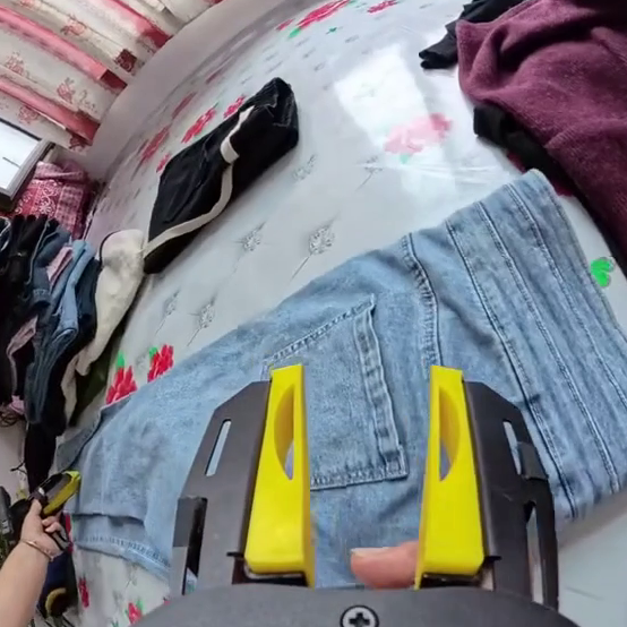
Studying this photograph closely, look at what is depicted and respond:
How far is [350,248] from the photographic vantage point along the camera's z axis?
1.362 ft

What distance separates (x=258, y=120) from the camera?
0.560 metres

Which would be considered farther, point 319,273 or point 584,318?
point 319,273

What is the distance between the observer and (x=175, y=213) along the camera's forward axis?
0.691m

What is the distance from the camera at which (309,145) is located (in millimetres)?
577

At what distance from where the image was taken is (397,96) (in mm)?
498

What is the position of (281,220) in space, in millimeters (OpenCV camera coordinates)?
(-55, -157, 528)

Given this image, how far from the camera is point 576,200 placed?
264 mm

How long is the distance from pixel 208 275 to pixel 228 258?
0.055 meters

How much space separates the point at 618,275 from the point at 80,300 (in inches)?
41.48

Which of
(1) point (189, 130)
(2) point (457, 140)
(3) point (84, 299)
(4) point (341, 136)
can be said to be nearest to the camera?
(2) point (457, 140)

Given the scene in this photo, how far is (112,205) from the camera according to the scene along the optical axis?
4.938 ft

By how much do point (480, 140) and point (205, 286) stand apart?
0.513 metres

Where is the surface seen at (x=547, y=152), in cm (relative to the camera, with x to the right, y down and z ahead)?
(24.9, -19.4, 27.5)

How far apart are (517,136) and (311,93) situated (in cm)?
53.7

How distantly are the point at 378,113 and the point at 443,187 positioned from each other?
0.784 feet

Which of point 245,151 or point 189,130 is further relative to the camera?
point 189,130

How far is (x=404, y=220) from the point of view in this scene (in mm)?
383

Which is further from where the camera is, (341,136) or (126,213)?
(126,213)

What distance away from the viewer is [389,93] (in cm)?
51.5

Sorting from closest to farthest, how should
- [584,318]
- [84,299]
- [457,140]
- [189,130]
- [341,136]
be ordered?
[584,318], [457,140], [341,136], [84,299], [189,130]

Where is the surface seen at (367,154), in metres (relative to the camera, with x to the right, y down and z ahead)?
(0.079, -0.253, 0.473)

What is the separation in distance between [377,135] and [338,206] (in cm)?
15.1
